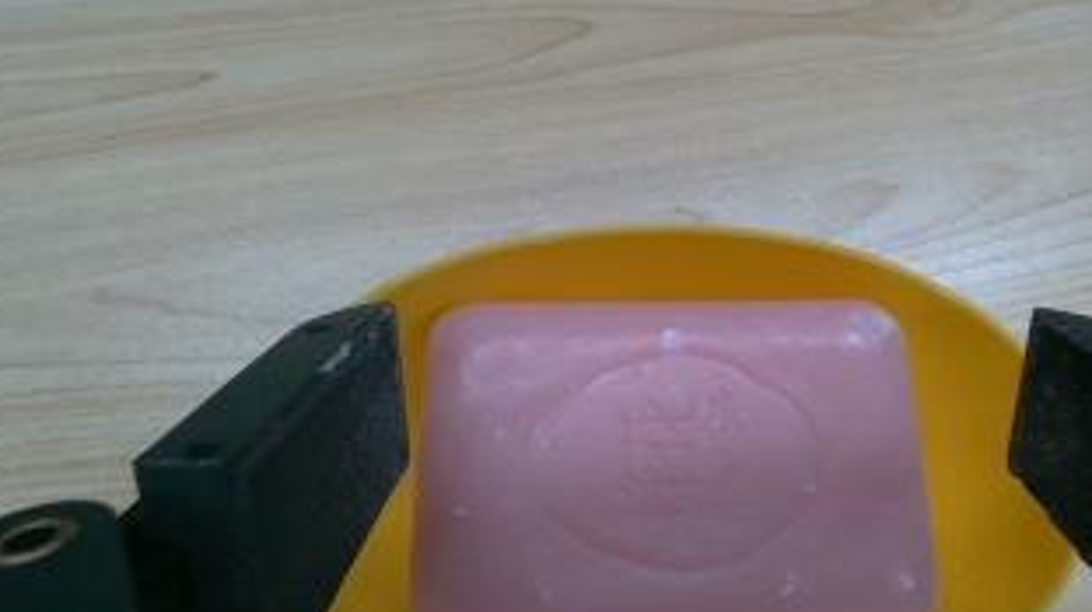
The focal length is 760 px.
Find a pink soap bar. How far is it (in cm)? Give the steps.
Position in the image: (673, 491)
Edge pixels: (418, 484), (918, 469)
Apparent size = √((918 − 418)² + (484 − 469)²) = 500 px
Actual size ≈ 7.4 cm
Depth = focal length × actual size / apparent size = 760 × 7.4 / 500 = 11.2 cm
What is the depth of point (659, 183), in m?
0.19
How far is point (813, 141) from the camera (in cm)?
20.0
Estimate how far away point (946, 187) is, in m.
0.20
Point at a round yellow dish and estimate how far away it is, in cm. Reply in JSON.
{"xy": [614, 264], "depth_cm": 12.7}
